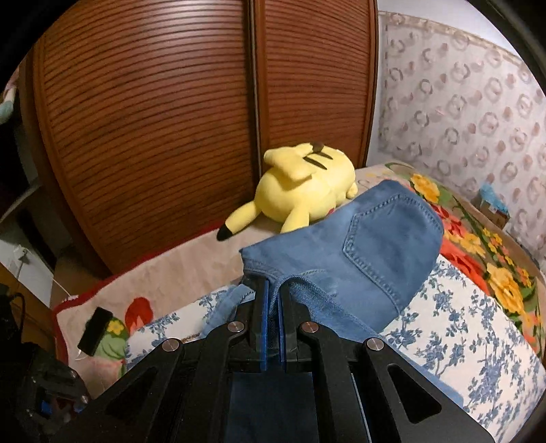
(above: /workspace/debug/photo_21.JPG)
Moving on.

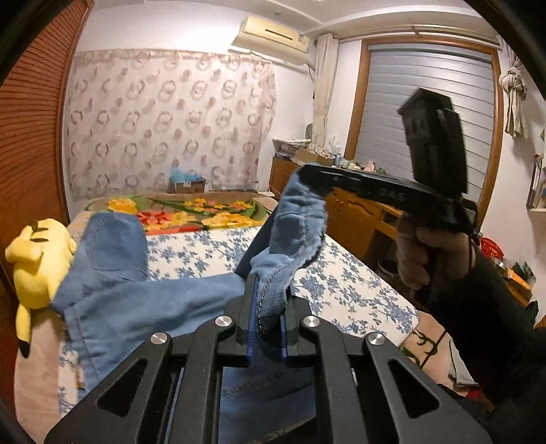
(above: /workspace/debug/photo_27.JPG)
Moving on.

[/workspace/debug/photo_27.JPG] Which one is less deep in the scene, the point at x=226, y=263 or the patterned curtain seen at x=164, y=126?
the point at x=226, y=263
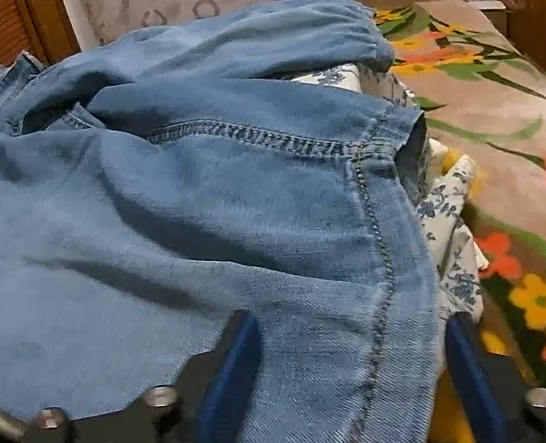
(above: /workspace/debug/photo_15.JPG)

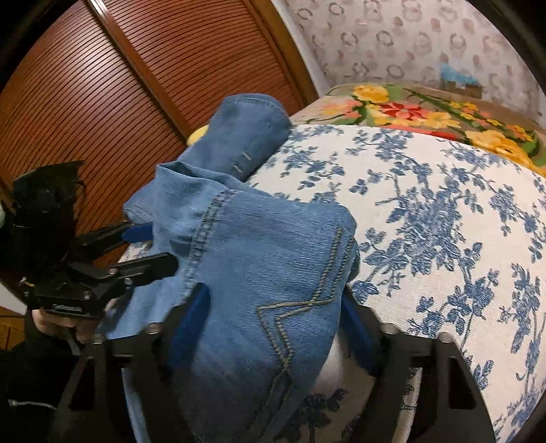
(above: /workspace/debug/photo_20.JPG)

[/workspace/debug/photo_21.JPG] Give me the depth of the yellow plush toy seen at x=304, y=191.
roughly 602 millimeters
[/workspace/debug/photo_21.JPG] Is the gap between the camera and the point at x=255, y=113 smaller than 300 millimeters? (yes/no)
no
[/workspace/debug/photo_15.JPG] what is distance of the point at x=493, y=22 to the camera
roughly 1621 millimeters
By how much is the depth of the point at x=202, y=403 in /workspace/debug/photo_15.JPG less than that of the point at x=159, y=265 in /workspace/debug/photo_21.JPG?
534 millimeters
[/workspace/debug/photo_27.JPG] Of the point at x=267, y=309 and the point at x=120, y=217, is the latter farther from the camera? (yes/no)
yes
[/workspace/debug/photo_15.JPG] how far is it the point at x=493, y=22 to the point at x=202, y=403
roughly 2145 millimeters
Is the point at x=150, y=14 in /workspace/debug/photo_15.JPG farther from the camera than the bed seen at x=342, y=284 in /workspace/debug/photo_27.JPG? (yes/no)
yes
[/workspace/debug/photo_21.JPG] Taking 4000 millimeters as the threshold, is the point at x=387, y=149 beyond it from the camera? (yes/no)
no
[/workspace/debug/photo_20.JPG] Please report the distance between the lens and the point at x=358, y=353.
roughly 74 millimeters
